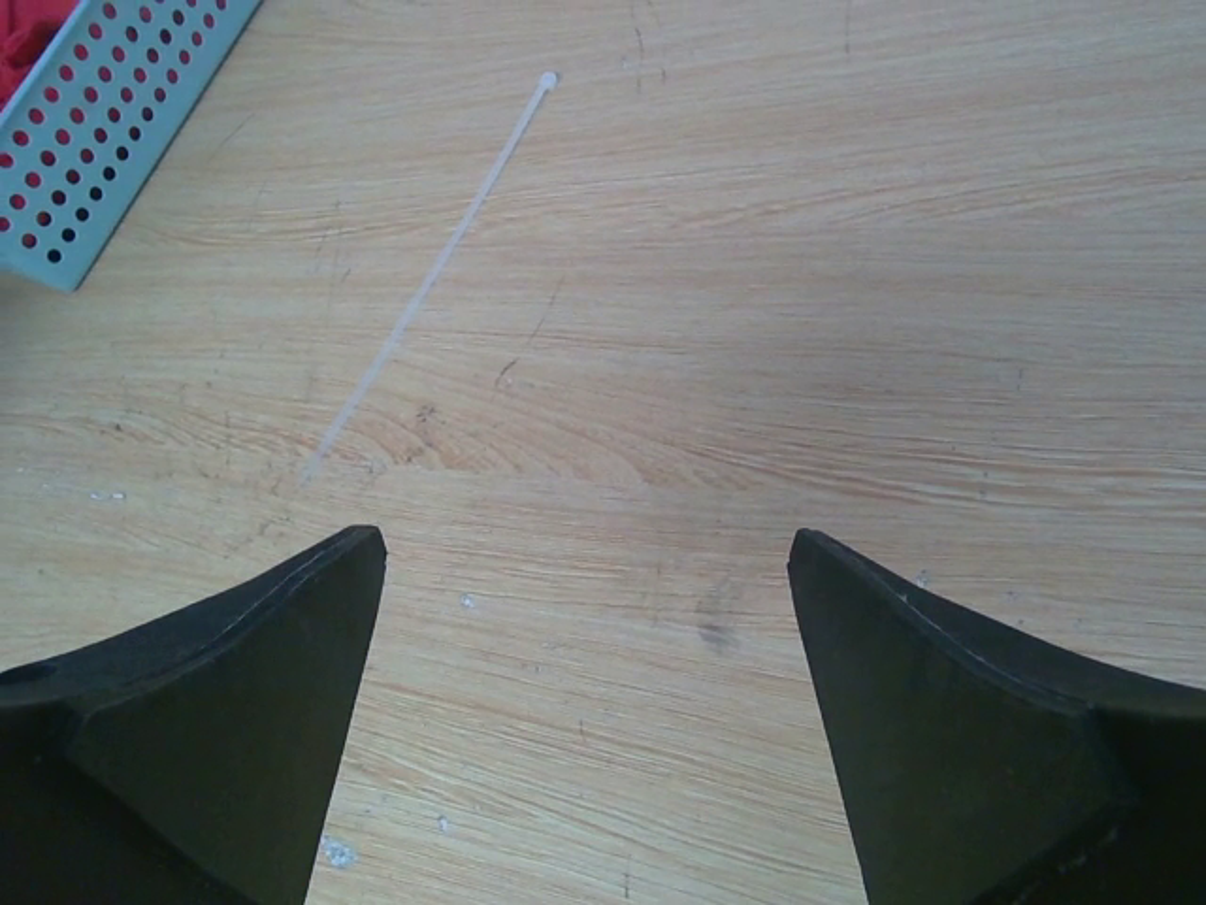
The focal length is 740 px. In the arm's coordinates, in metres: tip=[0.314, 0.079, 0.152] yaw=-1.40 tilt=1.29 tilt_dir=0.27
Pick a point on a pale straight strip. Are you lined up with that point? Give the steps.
Pale straight strip: at (547, 85)
Going straight down, the gripper lands at: (730, 640)
Gap right in the picture ≈ -0.076 m
Gap up in the picture ≈ 0.287 m
Picture right, in the arm's axes = (cos(yaw), sin(yaw)) = (cos(-1.40), sin(-1.40)) = (0.170, -0.985)
Picture up, in the arm's axes = (-sin(yaw), cos(yaw)) = (0.985, 0.170)
Move = gap right * picture right + gap up * picture up = -0.076 * (0.170, -0.985) + 0.287 * (0.985, 0.170) = (0.270, 0.124) m
New position = tip + move = (0.314, 0.079) + (0.270, 0.124) = (0.584, 0.203) m
Length of the move = sqrt(0.270^2 + 0.124^2) = 0.297 m
Lined up (within 0.02 m)? 0.297 >= 0.02, so no
